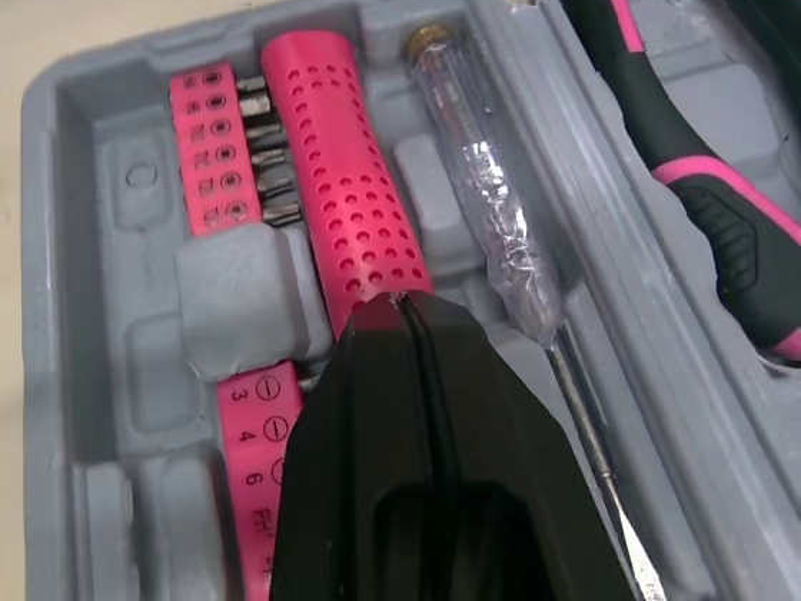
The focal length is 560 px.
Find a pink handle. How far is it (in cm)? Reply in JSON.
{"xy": [364, 242], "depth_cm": 10.9}
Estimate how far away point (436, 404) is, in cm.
6.4
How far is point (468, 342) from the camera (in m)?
0.08
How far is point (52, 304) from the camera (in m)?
0.10
